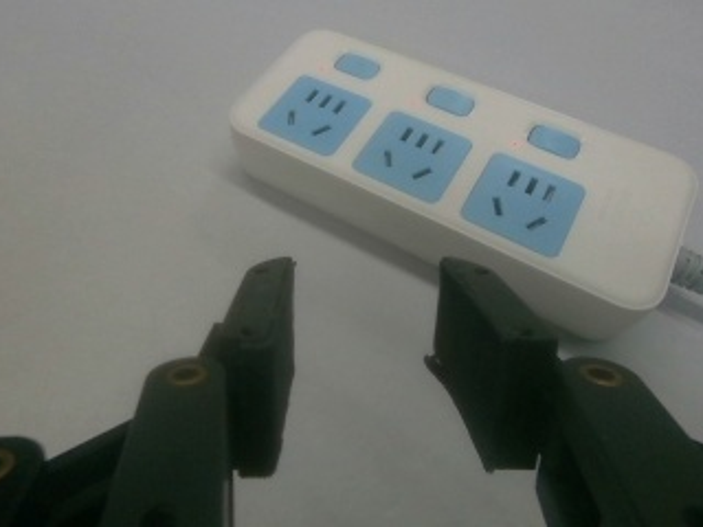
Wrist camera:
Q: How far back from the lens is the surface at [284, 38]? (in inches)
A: 9.9 in
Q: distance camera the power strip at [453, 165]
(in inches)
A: 6.9 in
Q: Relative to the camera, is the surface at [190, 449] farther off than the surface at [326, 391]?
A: No
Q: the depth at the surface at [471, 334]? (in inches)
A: 3.3 in
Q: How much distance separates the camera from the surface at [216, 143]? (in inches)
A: 8.5 in
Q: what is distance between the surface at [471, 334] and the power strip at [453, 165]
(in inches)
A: 4.0 in
